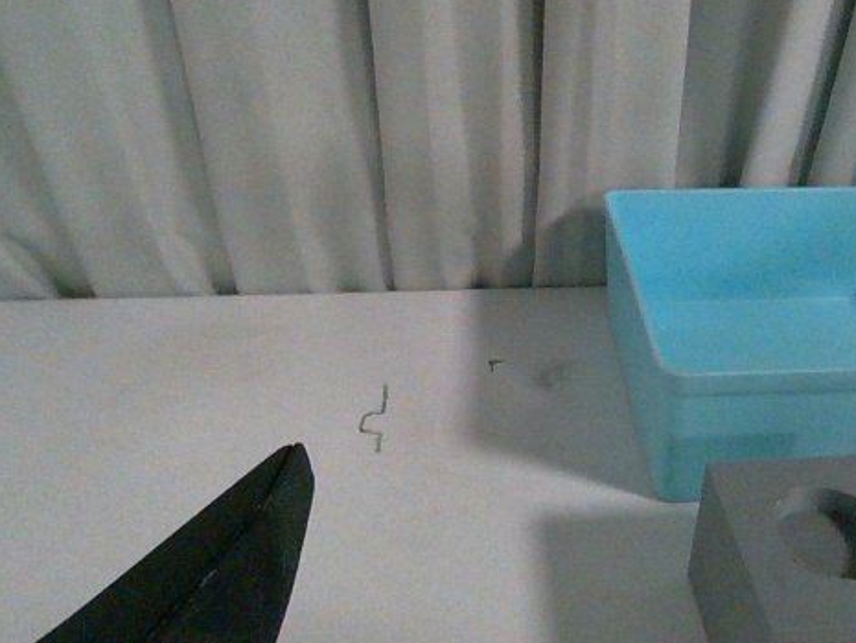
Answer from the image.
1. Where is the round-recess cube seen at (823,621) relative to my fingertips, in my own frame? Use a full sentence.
Along the gripper's own axes, the round-recess cube seen at (823,621) is offset from the fingertips by 10.1 cm to the right, 17.1 cm down and 9.8 cm forward.
